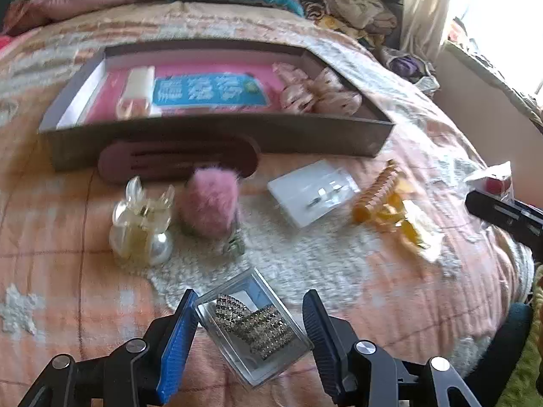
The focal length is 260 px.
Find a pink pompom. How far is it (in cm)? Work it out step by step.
Pixel: (210, 208)
Edge pixels: (205, 238), (208, 167)
Span in pixels = sqrt((208 - 205)**2 + (238 - 167)**2) = 71 px
Physical span ~ 4.1 cm
Distance = focal length * physical span / span in pixels = 260 * 4.1 / 71 = 15.0 cm
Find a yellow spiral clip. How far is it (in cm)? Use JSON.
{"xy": [382, 201], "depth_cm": 18.2}
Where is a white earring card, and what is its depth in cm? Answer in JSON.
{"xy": [312, 197], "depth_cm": 18.1}
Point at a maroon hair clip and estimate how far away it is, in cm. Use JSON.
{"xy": [178, 163], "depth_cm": 16.6}
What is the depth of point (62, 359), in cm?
6.2
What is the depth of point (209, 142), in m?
0.166
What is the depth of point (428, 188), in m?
0.232
